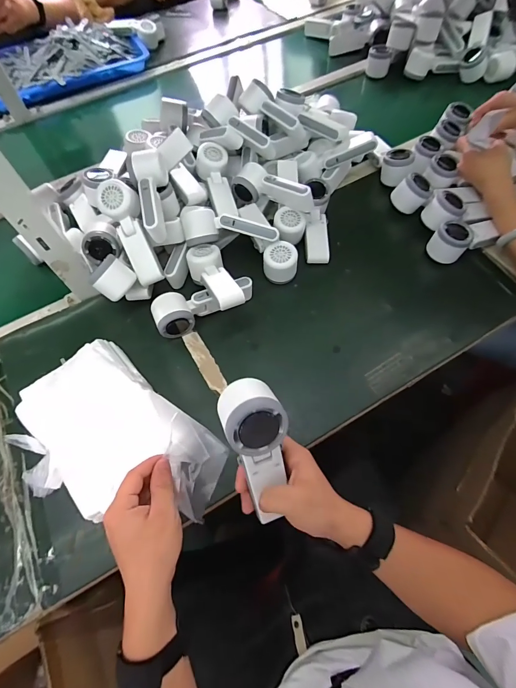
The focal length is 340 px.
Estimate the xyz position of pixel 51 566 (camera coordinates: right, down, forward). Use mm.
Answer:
(-258, 279, 424)

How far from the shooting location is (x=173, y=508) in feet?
1.12

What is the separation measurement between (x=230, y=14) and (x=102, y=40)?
1.802 feet

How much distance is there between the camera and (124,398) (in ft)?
1.57

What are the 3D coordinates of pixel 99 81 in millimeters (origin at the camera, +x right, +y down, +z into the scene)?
(-441, -733, 948)

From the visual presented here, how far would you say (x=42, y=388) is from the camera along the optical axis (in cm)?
48.2

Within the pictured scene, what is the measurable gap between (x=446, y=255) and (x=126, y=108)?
1.25 metres

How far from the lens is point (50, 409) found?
18.46 inches

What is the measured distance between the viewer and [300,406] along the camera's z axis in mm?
492

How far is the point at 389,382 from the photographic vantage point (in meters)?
0.51

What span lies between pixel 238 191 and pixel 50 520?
0.60 meters

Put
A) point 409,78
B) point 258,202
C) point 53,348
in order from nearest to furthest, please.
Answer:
point 53,348 < point 258,202 < point 409,78

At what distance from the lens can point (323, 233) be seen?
0.62m

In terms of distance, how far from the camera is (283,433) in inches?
12.42

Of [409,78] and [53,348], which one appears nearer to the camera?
[53,348]

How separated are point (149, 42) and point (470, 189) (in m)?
1.03

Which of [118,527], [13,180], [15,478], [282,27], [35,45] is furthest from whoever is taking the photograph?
[282,27]

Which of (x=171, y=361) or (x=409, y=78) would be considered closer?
(x=171, y=361)

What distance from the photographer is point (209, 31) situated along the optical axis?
1.21 metres

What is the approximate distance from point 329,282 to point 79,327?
1.457 feet

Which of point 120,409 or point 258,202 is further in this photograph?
point 258,202

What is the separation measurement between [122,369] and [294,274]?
32.2cm

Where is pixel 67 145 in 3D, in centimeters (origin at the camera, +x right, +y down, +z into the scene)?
(-65.1, -67.7, 115.7)
